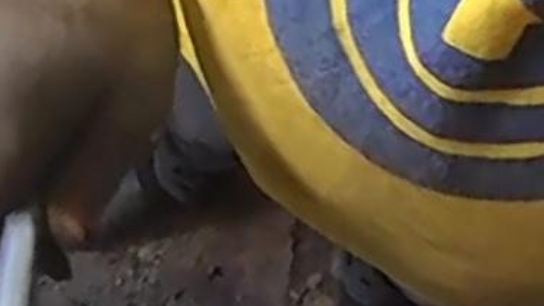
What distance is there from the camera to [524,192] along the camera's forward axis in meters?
0.274

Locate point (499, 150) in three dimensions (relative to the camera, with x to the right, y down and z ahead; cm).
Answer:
(5.9, -0.1, 26.3)

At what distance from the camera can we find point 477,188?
10.97 inches

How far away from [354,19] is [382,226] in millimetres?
86

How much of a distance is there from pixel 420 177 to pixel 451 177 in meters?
0.010

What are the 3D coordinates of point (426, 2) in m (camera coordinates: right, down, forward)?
(0.037, -0.037, 0.243)

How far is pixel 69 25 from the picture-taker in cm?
31.1

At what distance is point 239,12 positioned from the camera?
0.995 ft

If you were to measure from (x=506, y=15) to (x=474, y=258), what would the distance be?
10.8cm

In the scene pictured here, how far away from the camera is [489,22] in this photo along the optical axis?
22.9cm

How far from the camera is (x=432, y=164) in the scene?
0.277 metres

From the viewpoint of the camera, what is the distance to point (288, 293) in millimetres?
1240

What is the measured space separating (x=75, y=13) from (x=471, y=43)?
13.7cm

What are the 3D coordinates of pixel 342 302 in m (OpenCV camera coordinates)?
(0.086, 0.184, 1.200)

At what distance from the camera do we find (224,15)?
309mm

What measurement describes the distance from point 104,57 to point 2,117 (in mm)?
39

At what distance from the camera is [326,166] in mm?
309
